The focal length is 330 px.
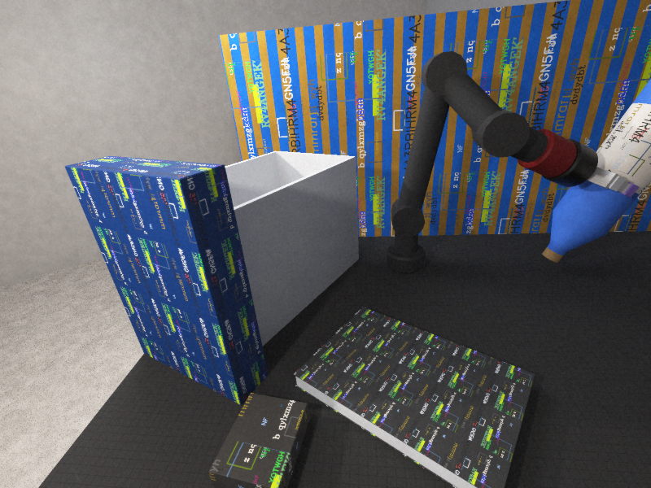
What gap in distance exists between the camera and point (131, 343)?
1650 mm

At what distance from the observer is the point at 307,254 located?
1.807 ft

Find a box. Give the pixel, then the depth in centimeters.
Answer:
[176, 265], 34.5 centimeters

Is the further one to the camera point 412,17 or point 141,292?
point 412,17

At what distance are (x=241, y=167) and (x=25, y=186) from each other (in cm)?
234.7

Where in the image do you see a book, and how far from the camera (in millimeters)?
(422, 397), 378 millimeters

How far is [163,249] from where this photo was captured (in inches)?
13.59

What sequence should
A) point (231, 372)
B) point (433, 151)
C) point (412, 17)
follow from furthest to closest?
point (412, 17)
point (433, 151)
point (231, 372)

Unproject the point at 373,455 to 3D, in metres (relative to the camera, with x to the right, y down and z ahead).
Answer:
(0.050, 0.221, 0.345)

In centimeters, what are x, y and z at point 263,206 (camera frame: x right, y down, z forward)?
(-8.3, -4.9, 44.2)

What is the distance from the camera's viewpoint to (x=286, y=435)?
0.343 m

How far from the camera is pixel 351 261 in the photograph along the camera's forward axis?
0.689 meters

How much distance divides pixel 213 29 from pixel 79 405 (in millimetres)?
2450

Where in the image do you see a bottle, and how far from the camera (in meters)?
[597, 202], 0.537 meters

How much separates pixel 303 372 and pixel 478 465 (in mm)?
209

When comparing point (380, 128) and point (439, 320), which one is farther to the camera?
point (380, 128)

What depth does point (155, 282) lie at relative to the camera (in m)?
0.386

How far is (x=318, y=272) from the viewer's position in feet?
1.941

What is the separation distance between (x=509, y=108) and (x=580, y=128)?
18.7cm

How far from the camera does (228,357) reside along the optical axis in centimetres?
37.4
